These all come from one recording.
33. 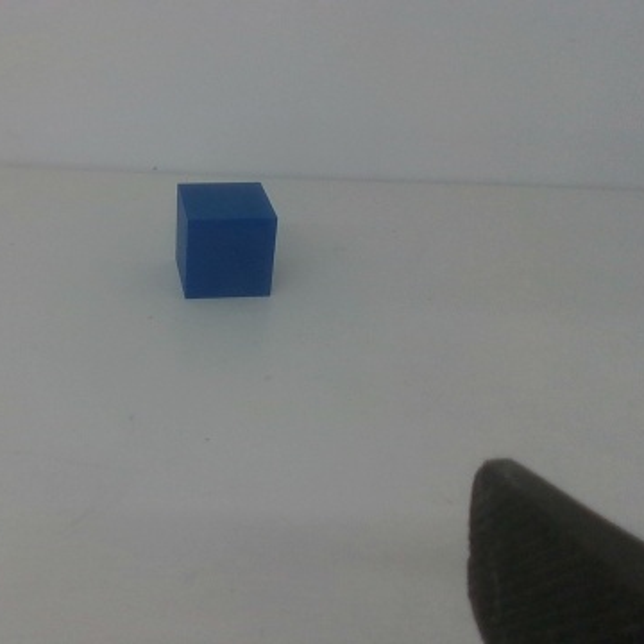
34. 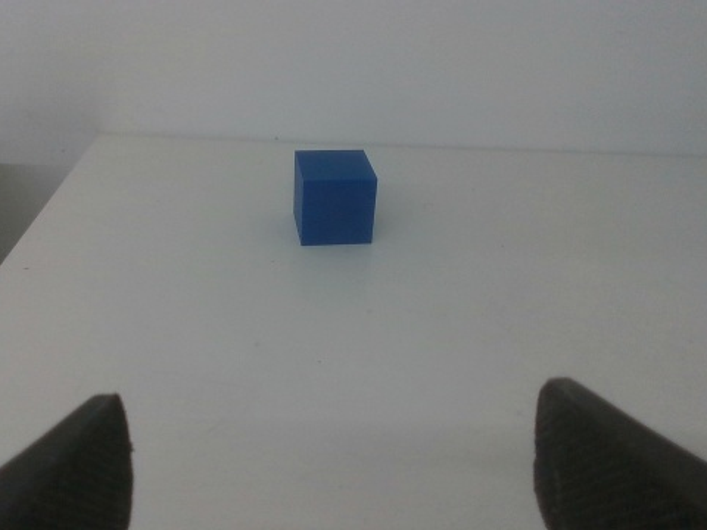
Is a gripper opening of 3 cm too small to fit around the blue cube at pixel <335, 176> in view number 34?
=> Yes.
